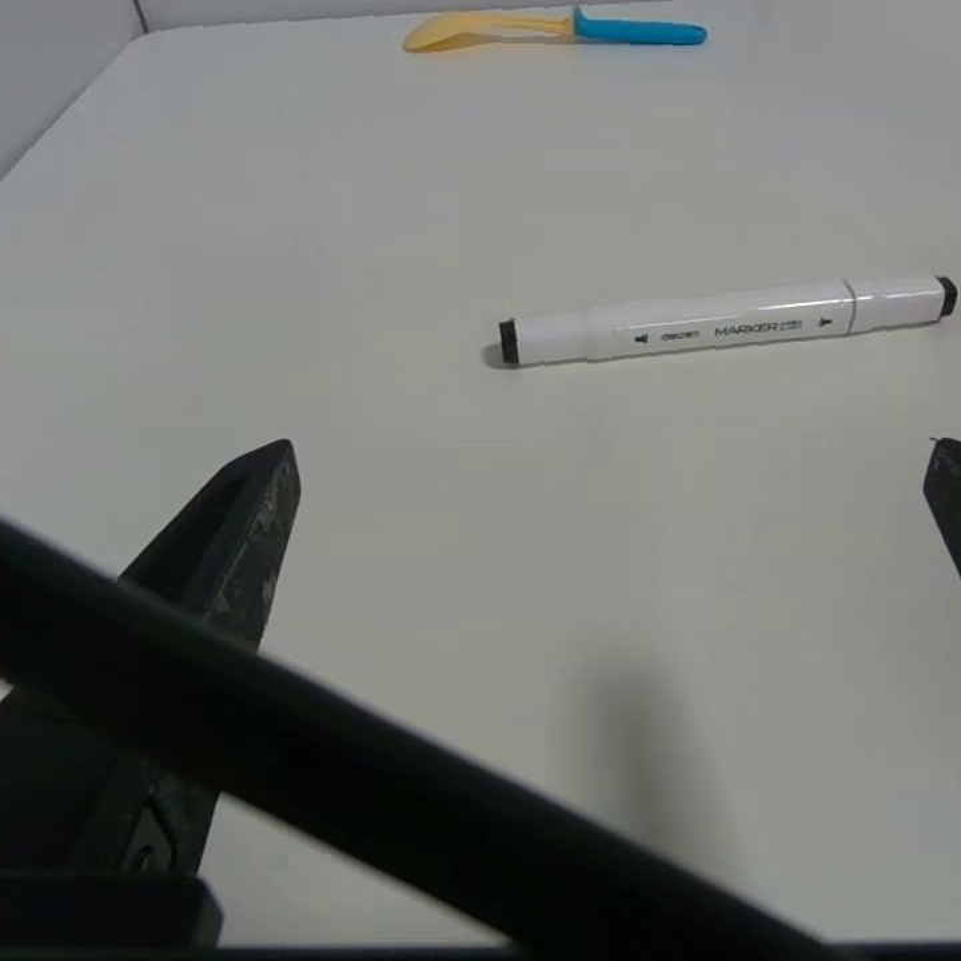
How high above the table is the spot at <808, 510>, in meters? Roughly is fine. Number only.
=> 0.00
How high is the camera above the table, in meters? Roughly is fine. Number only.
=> 0.17
